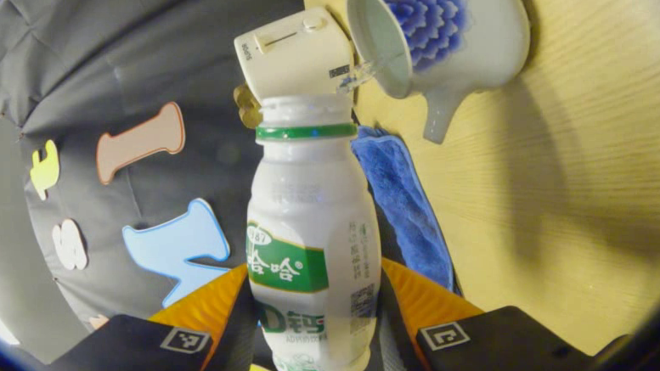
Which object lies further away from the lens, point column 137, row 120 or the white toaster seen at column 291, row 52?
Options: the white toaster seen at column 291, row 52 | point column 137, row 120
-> point column 137, row 120
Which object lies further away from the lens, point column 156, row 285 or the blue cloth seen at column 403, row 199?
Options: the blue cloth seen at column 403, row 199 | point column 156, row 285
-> point column 156, row 285
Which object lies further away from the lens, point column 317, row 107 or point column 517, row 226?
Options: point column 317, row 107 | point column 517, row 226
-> point column 517, row 226
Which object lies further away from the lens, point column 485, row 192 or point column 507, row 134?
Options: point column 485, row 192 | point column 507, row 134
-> point column 485, row 192
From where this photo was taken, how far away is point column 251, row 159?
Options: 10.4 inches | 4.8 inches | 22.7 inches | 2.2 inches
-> 22.7 inches
